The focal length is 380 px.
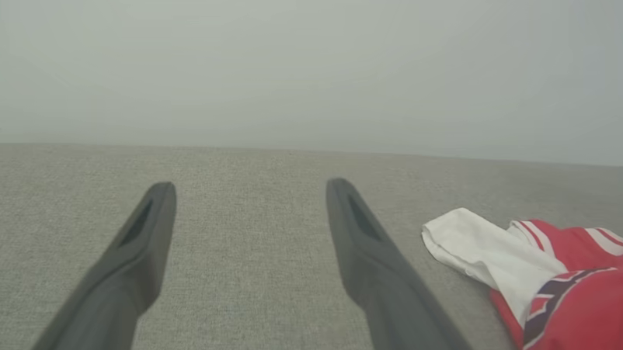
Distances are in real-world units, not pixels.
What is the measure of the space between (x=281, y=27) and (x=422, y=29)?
0.21 m

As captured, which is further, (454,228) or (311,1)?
(311,1)

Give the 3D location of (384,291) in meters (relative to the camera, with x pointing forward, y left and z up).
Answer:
(0.074, -0.013, -0.022)

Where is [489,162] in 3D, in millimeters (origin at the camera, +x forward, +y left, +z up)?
(494, -218, 16)

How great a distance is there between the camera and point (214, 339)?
0.22 metres

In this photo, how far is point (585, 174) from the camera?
0.51 metres

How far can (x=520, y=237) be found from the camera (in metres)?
0.32

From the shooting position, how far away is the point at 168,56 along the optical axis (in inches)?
20.50

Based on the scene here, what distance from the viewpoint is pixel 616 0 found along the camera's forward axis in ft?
1.99

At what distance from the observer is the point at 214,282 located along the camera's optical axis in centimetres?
25.5

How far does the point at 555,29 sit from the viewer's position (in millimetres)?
611

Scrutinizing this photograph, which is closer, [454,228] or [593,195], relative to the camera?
[454,228]

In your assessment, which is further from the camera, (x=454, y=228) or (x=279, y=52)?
(x=279, y=52)

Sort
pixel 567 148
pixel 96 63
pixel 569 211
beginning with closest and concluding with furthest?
1. pixel 569 211
2. pixel 96 63
3. pixel 567 148

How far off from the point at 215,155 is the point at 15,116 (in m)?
0.37

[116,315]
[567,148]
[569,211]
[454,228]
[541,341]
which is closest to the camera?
[116,315]

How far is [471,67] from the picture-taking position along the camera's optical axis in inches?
24.29

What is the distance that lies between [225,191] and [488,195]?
0.27 m

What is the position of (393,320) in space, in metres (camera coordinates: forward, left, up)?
(0.069, -0.014, -0.026)

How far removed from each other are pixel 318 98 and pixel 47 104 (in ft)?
1.35

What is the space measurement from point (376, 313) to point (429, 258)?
0.25 meters

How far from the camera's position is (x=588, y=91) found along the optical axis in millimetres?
684

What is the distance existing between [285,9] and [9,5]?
370 mm
